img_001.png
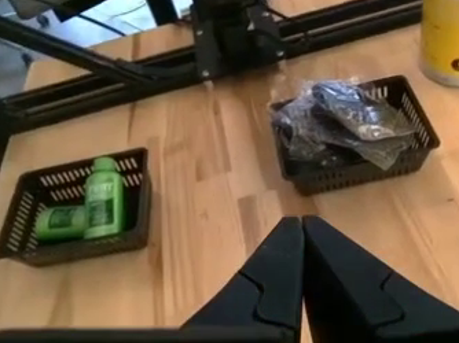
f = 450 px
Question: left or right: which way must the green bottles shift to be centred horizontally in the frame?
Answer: Right.

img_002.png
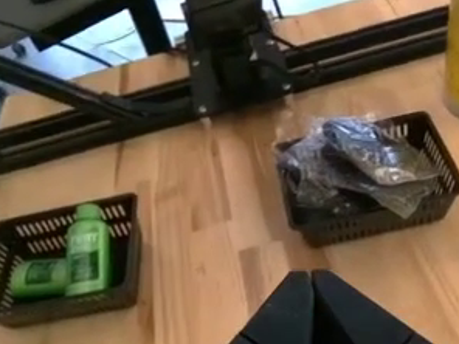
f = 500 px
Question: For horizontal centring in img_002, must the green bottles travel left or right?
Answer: Right.

